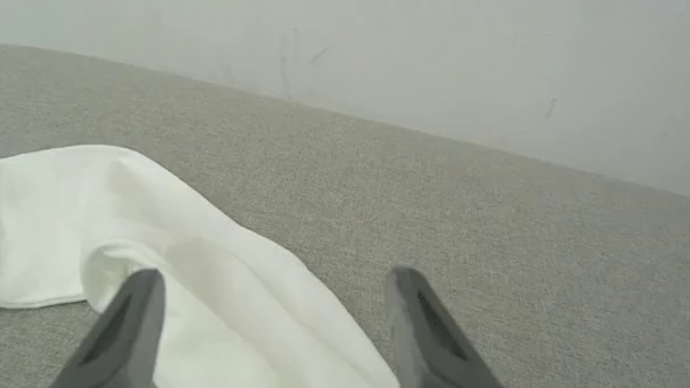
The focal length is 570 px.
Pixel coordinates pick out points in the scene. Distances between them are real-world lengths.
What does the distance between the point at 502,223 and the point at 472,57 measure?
27.1cm

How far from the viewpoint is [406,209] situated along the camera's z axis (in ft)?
1.027

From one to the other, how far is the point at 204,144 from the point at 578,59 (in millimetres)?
364

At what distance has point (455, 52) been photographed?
0.547 metres

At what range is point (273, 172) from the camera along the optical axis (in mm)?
322

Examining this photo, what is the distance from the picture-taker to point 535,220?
32.9 cm

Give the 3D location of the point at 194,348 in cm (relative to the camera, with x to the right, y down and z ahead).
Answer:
(-4.7, 4.9, 17.3)

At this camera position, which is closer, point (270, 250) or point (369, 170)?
point (270, 250)

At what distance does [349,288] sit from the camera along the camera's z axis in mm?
246

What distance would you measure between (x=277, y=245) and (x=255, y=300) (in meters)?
0.048

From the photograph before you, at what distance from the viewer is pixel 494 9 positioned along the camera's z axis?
0.520 meters

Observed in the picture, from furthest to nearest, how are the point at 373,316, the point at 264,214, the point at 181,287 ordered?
the point at 264,214 > the point at 373,316 > the point at 181,287

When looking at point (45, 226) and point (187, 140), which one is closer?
point (45, 226)

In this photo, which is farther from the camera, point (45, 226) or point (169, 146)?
point (169, 146)

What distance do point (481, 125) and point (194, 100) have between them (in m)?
0.303

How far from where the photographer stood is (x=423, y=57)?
1.816ft

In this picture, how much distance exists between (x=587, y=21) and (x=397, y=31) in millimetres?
164

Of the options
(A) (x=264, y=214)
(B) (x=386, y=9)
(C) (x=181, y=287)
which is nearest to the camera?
(C) (x=181, y=287)

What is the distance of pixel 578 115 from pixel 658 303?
0.315 meters

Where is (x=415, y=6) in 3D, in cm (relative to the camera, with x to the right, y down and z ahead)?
(6.2, -17.1, 52.8)

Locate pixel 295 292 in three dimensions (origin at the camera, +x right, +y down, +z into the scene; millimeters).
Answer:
(-20, 39, 224)

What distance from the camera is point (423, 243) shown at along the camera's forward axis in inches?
11.30

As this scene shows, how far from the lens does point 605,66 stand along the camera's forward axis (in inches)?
20.95
